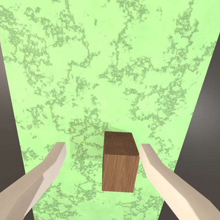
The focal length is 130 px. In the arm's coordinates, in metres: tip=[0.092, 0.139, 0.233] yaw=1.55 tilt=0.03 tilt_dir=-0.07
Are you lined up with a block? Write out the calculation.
Block: at (119, 162)
Where the gripper would land: (103, 101)
Error right in the picture: about 0.031 m
Error up in the picture: about -0.091 m
Picture right, in the arm's axes = (cos(yaw), sin(yaw)) = (cos(1.55), sin(1.55)) = (0.021, 1.000)
Picture up, in the arm's axes = (-sin(yaw), cos(yaw)) = (-1.000, 0.021)
Move = error right * picture right + error up * picture up = 0.031 * (0.021, 1.000) + (-0.091) * (-1.000, 0.021) = (0.092, 0.029) m
Target = tip + move = (0.092, 0.139) + (0.092, 0.029) = (0.184, 0.168) m
Distance to move = sqrt(0.092^2 + 0.029^2) = 0.096 m
Lined up (within 0.02 m)? 0.096 >= 0.02, so no
